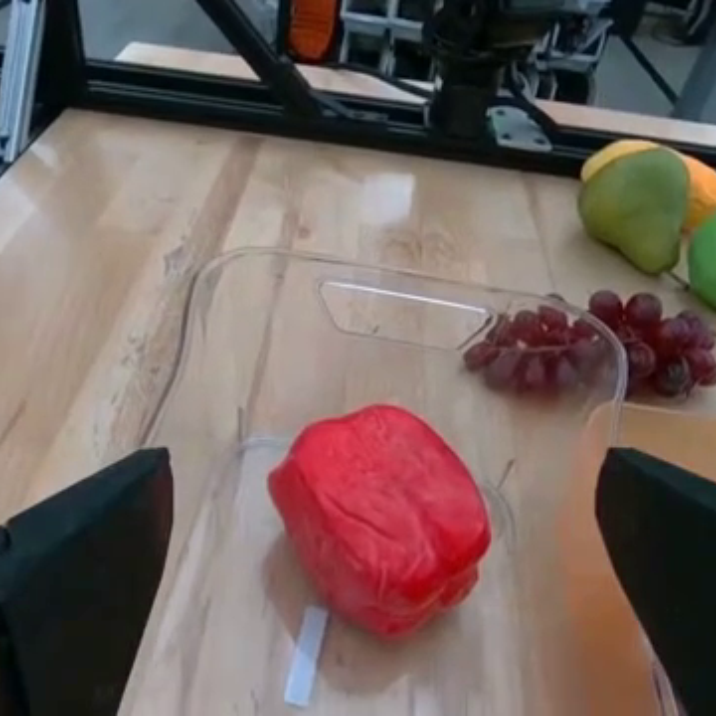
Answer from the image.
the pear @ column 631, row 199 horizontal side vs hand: right
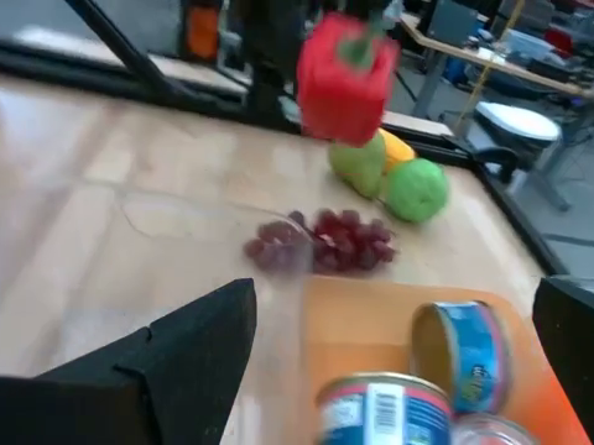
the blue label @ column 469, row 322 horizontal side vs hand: right
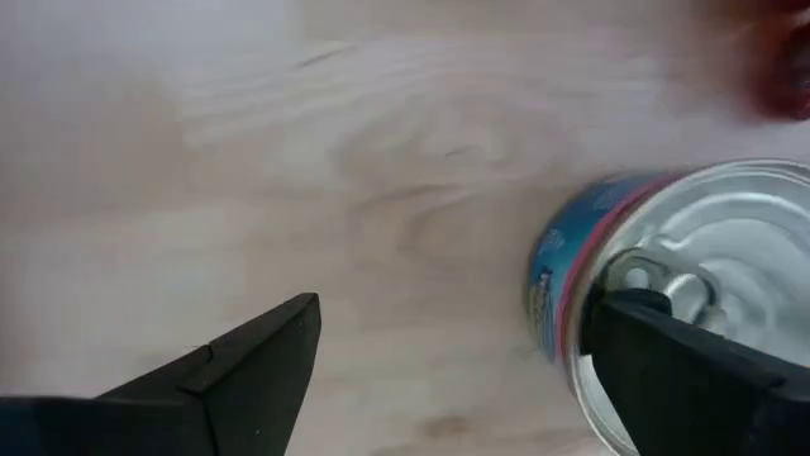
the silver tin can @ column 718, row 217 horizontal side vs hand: right
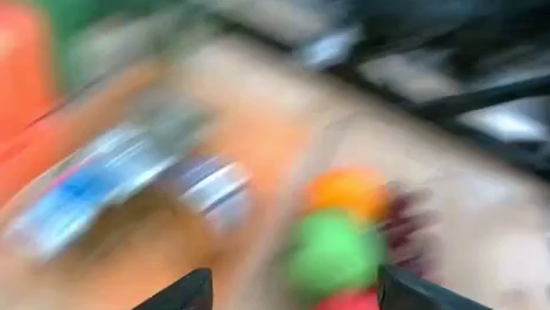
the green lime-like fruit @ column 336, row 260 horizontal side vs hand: right
